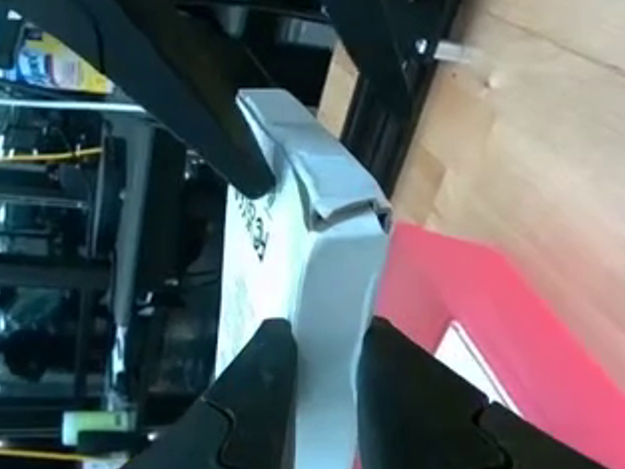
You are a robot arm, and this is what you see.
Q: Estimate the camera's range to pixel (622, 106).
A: 12.0 inches.
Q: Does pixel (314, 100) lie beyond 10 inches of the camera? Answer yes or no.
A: Yes.
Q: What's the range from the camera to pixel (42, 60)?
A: 40.7 inches.
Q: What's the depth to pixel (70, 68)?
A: 41.5 inches.
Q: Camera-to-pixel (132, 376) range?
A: 82.9 inches.
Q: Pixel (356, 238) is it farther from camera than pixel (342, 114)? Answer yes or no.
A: No.
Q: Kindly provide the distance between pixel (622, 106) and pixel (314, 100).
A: 19.3 inches.
